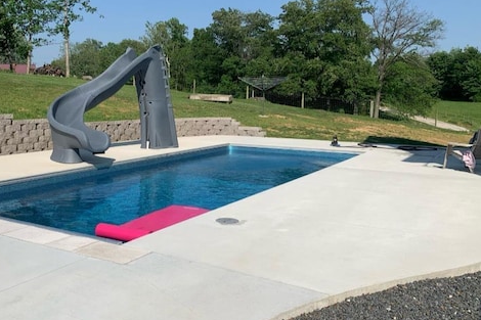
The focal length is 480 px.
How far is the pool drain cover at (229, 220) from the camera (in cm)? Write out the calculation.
Edge pixels: (216, 221), (239, 221)
Actual size ≈ 28.9 cm
Size in the image = 239 - 216 = 23 px
Depth = focal length × actual size / size in the image = 480 × 28.9 / 23 = 603.1 cm
